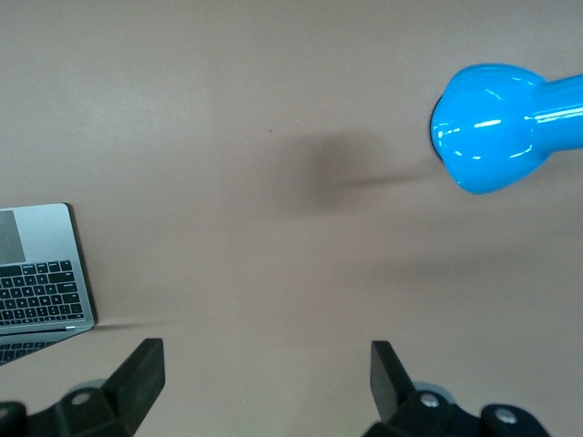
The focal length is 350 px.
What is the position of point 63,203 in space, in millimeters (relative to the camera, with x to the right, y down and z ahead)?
(-358, -26, 542)

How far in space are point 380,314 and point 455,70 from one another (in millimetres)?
397

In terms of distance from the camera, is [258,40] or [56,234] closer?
[258,40]

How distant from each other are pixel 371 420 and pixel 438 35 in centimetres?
64.5

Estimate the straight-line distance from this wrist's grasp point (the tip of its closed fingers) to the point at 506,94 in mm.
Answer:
270

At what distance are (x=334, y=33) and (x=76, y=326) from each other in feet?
2.025

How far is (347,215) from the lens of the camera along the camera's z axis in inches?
21.86

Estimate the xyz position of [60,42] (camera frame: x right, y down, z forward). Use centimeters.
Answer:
(-33.5, -25.5, 50.1)

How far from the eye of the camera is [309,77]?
1.685 feet

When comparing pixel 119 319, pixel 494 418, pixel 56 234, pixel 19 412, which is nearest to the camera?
pixel 494 418

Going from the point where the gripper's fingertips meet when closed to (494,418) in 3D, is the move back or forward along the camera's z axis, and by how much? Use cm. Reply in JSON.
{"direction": "back", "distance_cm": 6.8}

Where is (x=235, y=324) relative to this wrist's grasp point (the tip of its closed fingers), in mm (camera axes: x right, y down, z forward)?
(-87, 116, 427)

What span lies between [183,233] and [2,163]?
0.963 feet

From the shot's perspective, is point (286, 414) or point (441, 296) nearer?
point (441, 296)

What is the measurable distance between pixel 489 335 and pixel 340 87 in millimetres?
482

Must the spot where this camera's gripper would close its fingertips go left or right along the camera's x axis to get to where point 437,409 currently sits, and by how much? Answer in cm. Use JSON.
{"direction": "right", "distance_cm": 5.2}

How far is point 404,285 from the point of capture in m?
0.579

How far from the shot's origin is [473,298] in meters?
0.585

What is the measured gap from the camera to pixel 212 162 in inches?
21.14

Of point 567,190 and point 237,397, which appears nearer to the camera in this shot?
point 567,190

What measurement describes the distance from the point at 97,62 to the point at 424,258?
57.9cm

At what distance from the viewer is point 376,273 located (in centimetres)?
57.5

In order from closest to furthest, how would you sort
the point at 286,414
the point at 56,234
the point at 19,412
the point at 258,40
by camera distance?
the point at 19,412 → the point at 258,40 → the point at 56,234 → the point at 286,414

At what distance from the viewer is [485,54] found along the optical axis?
0.509 m

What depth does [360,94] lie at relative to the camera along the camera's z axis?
51.9 cm

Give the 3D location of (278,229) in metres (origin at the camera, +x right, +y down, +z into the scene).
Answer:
(-0.024, 0.016, 0.559)

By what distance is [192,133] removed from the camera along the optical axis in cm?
52.8
